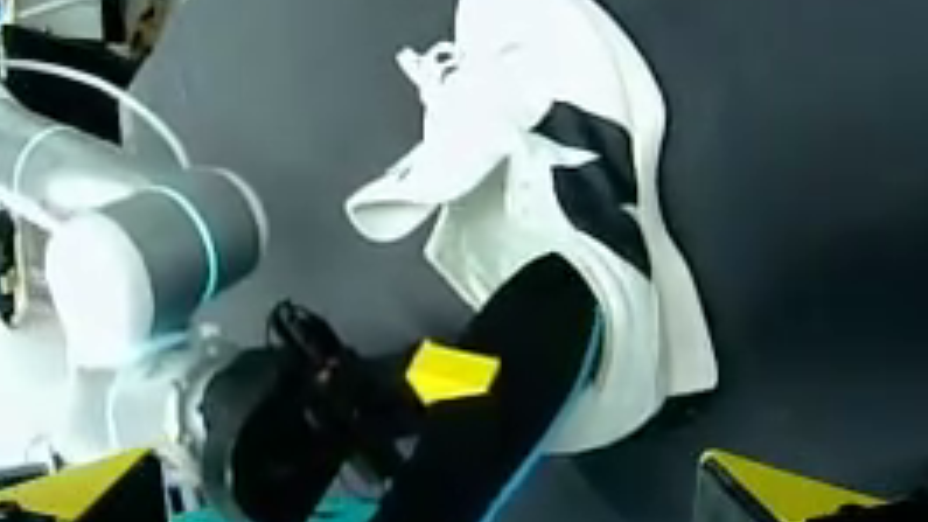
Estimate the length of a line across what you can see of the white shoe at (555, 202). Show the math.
Physical size: about 25.2 cm
Opposite edges: (421, 53), (717, 381)
Size in pixels = sqrt((717 - 421)^2 + (381 - 53)^2) = 442 px
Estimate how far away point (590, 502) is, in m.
0.447
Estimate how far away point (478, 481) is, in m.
0.284
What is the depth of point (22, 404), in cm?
267.1
